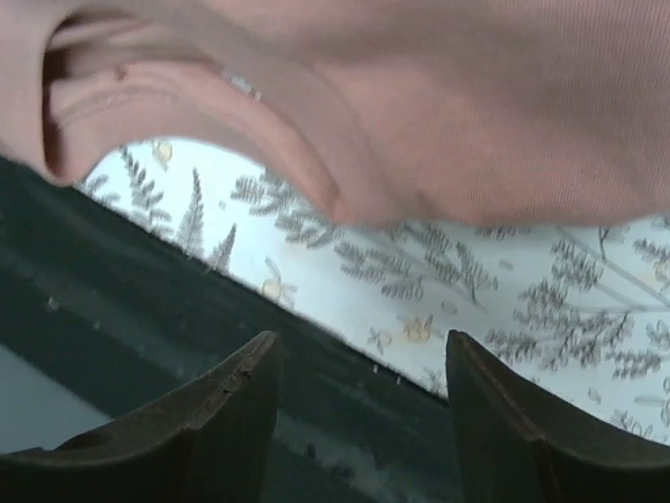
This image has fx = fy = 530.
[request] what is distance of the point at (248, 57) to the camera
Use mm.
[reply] 152
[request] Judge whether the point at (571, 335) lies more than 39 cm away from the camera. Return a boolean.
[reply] false
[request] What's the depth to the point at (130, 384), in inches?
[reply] 11.1
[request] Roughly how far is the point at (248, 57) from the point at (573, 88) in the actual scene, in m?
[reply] 0.086
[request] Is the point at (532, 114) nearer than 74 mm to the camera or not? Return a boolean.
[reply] false
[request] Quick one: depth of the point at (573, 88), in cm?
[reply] 11.6
